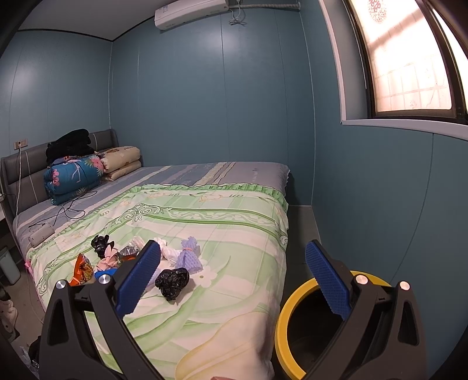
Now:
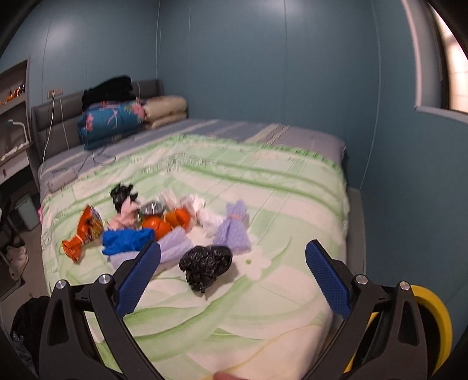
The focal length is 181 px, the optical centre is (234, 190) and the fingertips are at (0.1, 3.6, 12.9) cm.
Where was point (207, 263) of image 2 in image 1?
[172, 279]
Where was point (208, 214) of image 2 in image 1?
[169, 250]
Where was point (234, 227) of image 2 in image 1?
[188, 256]
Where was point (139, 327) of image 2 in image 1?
[135, 330]
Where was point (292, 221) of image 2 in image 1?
[231, 245]
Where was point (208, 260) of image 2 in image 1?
[172, 277]
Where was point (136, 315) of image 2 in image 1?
[132, 323]
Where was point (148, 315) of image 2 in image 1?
[140, 322]
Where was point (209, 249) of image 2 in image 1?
[172, 270]
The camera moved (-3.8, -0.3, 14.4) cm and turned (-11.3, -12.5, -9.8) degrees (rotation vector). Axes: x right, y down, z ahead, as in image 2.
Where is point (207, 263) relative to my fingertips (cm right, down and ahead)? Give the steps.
Match in image 1: (172, 279)
Lens distortion: too large to triangulate
Estimated depth: about 23.4 cm
Right of the camera: about -3.7 cm
Down from the camera: about 10.2 cm
Offset = (right, down, depth) - fingertips = (-3.7, 10.2, 23.4) - (0.1, 3.6, 12.9) = (-3.8, 6.6, 10.5) cm
Between the fingers? no
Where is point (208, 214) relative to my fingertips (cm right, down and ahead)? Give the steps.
Match in image 1: (169, 250)
Lens distortion: too large to triangulate
Estimated depth: about 37.1 cm
Right of the camera: about -5.4 cm
Down from the camera: about 5.2 cm
Offset = (right, down, depth) - fingertips = (-5.4, 5.2, 37.1) - (0.1, 3.6, 12.9) = (-5.5, 1.6, 24.2) cm
Between the fingers? no
